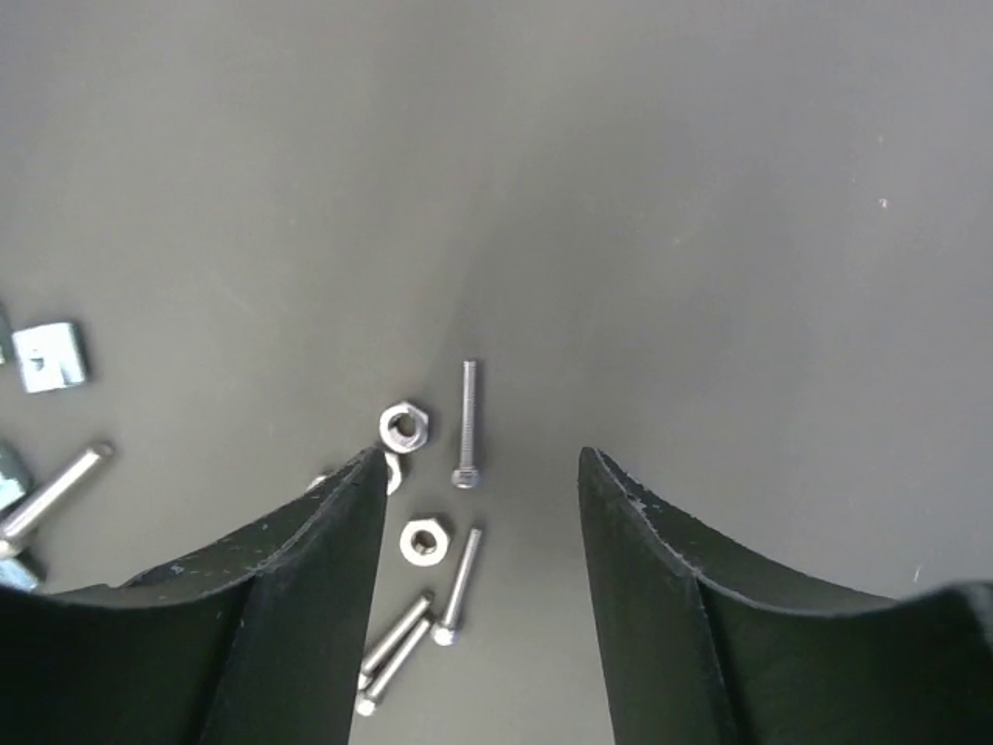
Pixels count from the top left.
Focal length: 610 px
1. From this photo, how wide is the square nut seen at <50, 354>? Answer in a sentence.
Measured across, the square nut seen at <50, 354> comes to 2.0 cm.
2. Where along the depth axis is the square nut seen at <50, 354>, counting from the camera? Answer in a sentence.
The square nut seen at <50, 354> appears at a camera distance of 18.0 cm.
